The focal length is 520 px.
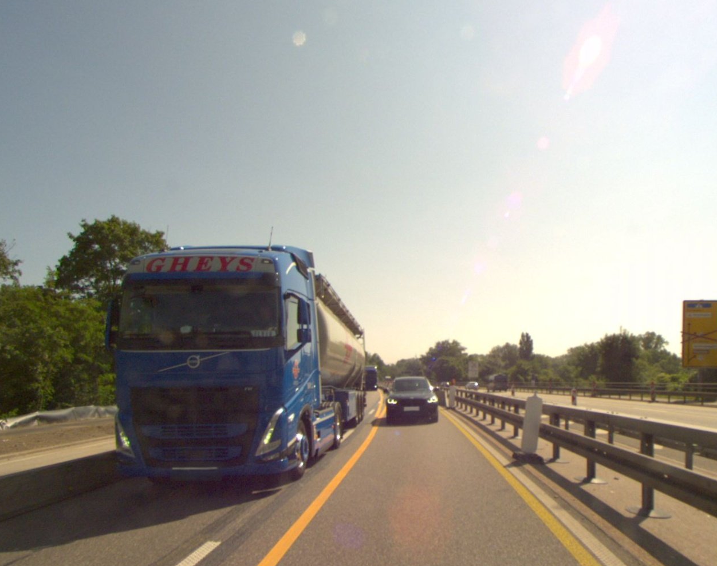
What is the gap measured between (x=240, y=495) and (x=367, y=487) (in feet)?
6.34

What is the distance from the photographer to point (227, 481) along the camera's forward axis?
6967 millimetres

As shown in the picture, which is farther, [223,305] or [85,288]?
[85,288]

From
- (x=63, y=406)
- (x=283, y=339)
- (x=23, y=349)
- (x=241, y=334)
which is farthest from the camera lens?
(x=63, y=406)

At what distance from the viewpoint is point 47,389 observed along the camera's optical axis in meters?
23.8

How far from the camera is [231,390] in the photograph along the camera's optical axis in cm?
722

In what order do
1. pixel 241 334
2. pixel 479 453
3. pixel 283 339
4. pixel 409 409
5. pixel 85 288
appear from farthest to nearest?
pixel 85 288
pixel 409 409
pixel 479 453
pixel 241 334
pixel 283 339

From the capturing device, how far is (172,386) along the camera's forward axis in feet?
23.9

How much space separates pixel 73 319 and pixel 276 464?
21363 mm

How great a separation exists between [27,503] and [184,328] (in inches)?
126

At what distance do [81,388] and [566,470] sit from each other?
81.4 feet

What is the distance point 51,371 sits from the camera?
2409 cm

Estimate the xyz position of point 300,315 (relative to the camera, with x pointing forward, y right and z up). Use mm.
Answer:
(7768, -777, -502)

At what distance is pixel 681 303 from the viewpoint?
122ft

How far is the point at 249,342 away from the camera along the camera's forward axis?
7.36m

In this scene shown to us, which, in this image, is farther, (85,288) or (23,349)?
(85,288)

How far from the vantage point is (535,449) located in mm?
10781

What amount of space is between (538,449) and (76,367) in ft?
75.2

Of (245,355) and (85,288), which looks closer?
(245,355)

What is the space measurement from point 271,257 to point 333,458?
4.71m

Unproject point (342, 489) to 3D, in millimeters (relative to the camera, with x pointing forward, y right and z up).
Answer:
(7711, -227, -3180)

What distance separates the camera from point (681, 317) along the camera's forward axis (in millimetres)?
36898

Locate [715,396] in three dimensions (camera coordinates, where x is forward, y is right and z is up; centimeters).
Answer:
(3284, 2500, -763)
